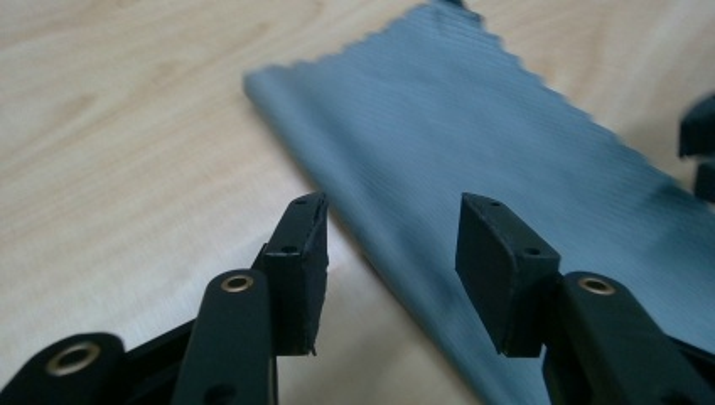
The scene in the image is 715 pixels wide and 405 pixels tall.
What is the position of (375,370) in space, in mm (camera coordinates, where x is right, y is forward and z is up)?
(6, 106, -49)

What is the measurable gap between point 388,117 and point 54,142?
0.132 metres

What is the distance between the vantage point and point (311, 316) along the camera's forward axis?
3.00 inches

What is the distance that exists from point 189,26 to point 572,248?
19.4cm

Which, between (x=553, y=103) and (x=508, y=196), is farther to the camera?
(x=553, y=103)

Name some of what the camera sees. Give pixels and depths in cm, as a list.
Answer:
- cloth (473, 144): 14.8 cm

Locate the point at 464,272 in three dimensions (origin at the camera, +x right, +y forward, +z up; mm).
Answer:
(28, 93, -18)

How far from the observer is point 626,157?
14.6 centimetres

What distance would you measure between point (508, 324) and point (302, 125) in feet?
0.350

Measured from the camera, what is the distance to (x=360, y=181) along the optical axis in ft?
0.444

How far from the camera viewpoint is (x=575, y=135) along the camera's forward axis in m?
0.152

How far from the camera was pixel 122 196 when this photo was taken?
0.130 m

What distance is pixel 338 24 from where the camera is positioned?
183mm

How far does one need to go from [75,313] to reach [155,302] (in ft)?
0.077

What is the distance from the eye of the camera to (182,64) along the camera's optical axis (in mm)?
164

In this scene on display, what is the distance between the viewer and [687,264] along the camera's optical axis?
124 mm

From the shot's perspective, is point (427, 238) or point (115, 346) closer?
point (115, 346)

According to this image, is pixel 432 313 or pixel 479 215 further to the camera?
pixel 432 313
